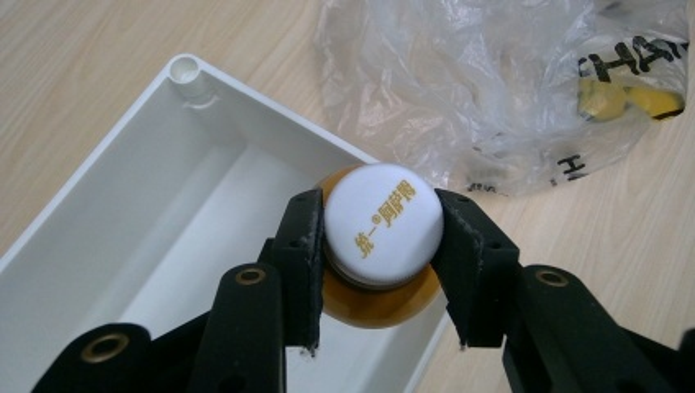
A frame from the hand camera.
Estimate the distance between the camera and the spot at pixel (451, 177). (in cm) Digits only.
25.4
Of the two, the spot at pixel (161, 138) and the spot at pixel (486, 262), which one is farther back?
spot at pixel (161, 138)
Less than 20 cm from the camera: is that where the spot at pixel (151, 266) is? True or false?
false
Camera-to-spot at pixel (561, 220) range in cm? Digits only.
25.9
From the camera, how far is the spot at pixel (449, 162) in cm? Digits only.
23.8
